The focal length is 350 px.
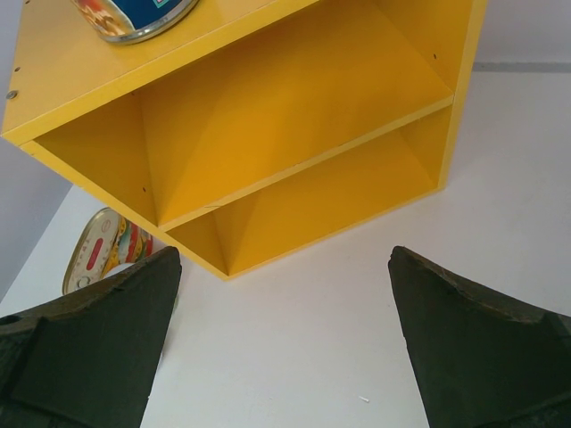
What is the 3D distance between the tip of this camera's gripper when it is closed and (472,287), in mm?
75

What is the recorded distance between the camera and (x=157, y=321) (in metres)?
0.122

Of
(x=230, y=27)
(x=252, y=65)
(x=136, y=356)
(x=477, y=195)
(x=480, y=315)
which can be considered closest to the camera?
(x=480, y=315)

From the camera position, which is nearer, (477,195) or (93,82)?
(93,82)

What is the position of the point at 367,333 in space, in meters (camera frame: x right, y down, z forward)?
(0.099, 0.151, 0.437)

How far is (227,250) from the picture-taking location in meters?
0.533

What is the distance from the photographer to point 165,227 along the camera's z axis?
0.363m

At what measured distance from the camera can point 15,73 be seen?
0.844 feet

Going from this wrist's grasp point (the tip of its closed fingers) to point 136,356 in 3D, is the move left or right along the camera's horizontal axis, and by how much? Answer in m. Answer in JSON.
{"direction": "left", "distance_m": 0.044}

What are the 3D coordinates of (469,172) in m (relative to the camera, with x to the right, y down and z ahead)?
(0.260, -0.059, 0.496)

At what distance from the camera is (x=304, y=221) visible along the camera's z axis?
1.714 ft

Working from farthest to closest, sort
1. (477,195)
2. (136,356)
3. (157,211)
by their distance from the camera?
(477,195) → (157,211) → (136,356)

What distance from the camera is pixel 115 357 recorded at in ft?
0.303

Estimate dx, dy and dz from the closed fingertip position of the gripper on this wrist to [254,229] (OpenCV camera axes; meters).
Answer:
(-0.050, 0.008, 0.388)

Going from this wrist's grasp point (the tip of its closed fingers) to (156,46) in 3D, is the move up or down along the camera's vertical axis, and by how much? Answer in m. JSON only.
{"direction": "up", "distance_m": 0.124}

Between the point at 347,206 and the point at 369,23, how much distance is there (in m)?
0.239

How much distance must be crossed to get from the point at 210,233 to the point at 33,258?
1.304 ft

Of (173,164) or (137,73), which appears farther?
(173,164)

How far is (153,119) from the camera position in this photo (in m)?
0.438

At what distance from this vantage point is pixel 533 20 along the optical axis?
1.666ft

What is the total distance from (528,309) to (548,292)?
410mm

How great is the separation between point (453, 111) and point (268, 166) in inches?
7.84

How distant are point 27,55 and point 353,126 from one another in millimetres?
282

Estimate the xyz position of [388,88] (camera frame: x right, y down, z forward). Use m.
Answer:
(0.104, -0.130, 0.360)

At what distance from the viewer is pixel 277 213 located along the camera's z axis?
1.775 ft

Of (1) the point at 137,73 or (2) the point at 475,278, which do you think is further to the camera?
(2) the point at 475,278

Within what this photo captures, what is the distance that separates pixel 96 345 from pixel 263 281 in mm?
429
